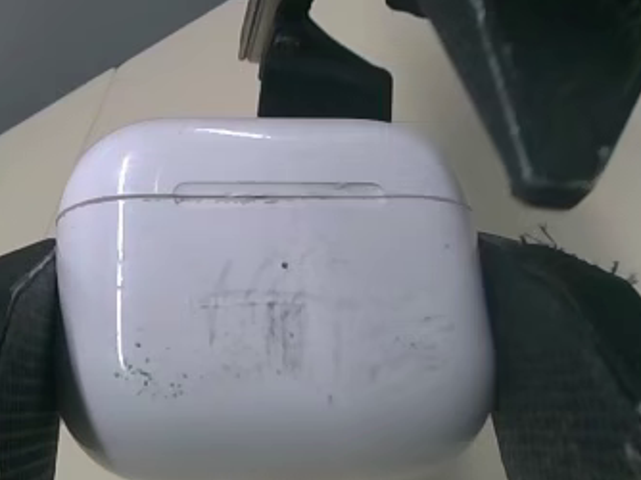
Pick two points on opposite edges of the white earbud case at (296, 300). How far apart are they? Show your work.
True size ≈ 4.9 cm
Edges: (60, 305), (484, 297)
Size in pixels = √((484 − 60)² + (305 − 297)²) = 424 px
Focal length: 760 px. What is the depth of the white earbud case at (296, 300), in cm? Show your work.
Depth = focal length × true size ÷ size in pixels = 760 × 4.9 ÷ 424 = 8.8 cm
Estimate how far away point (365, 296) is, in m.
0.084
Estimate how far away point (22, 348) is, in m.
0.077
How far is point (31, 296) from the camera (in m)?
0.083
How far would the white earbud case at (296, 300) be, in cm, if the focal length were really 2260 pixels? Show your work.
Depth = focal length × true size ÷ size in pixels = 2260 × 4.9 ÷ 424 = 26.1 cm
